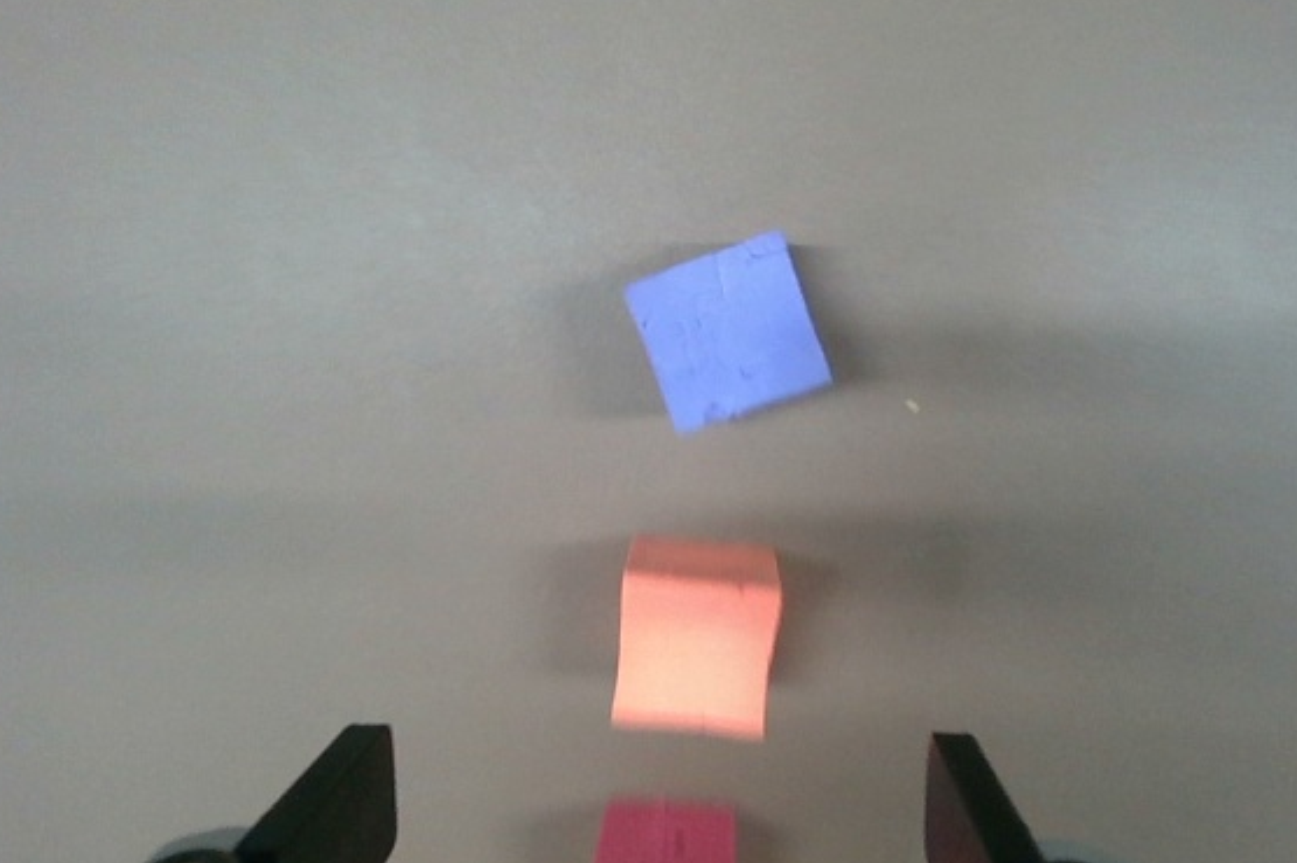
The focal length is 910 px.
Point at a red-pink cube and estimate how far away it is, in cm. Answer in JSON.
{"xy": [668, 852], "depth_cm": 38.8}
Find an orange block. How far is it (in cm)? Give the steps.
Pixel: (698, 619)
Edge pixels: (689, 730), (706, 542)
Span in pixels = sqrt((706 - 689)**2 + (730 - 542)**2) = 189 px
Physical span ~ 7.9 cm
Depth = focal length * physical span / span in pixels = 910 * 7.9 / 189 = 38.0 cm
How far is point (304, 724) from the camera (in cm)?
41.8
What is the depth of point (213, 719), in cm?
41.7
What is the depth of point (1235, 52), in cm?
37.0
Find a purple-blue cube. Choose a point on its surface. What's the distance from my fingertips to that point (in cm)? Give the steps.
Where the fingertips would meet: pixel (662, 783), depth ~ 16.4 cm
Purple-blue cube: pixel (724, 316), depth ~ 33.0 cm
Ahead = object depth - fingertip depth = 33.0 - 16.4 = 16.6 cm
Right of the fingertips ~ 1.2 cm
Down from the fingertips ~ -10.8 cm
Distance = sqrt(ahead**2 + right**2 + down**2) = sqrt(16.6**2 + 1.2**2 + (-10.8)**2) = 19.8 cm
